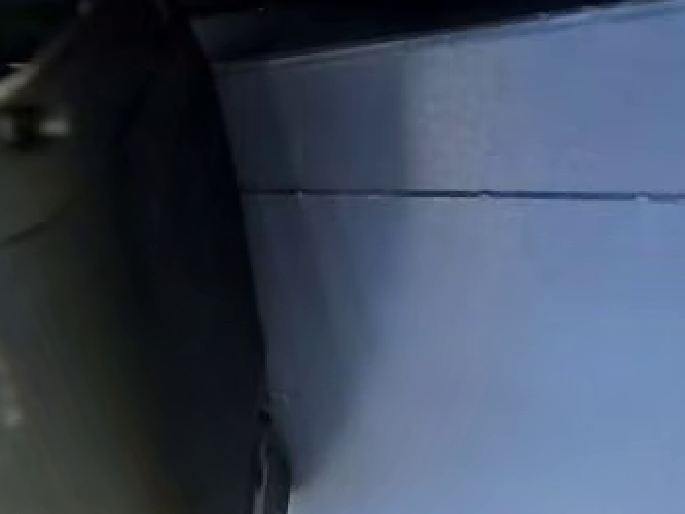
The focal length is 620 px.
The range from the camera to the surface at (636,348) is 0.074 m.
The camera sees the surface at (587,360) at a depth of 0.077 m.
distance from the surface at (173,467) to the surface at (445,249) is roughly 0.041 m
